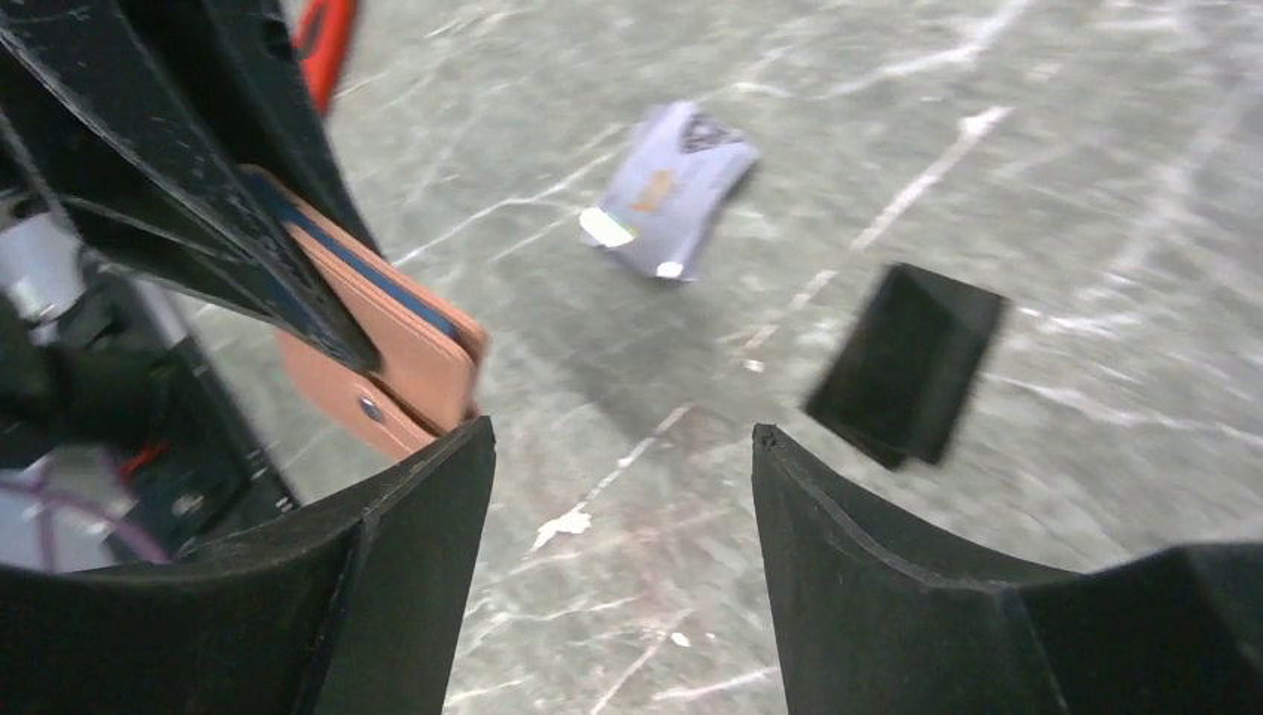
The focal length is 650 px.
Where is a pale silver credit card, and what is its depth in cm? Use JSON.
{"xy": [690, 160], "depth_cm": 34.3}
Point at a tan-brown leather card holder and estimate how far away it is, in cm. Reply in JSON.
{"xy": [405, 402], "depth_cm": 18.9}
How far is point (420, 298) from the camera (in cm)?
16.0
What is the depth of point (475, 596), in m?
0.356
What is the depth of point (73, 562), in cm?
43.0
